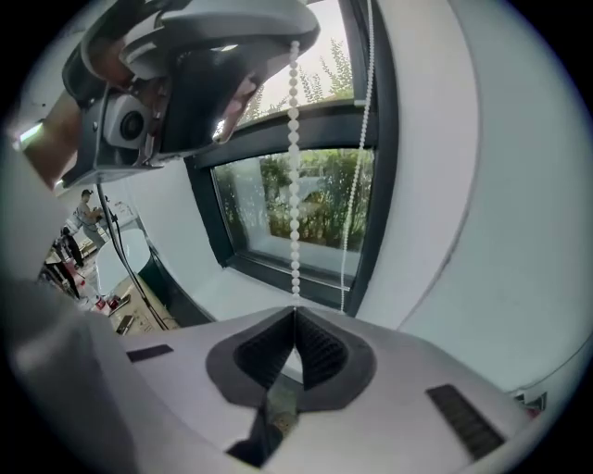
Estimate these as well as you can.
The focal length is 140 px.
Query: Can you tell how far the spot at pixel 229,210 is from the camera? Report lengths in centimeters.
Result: 73.1
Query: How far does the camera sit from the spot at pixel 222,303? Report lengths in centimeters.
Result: 61.9
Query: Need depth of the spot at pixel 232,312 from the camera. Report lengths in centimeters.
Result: 58.0
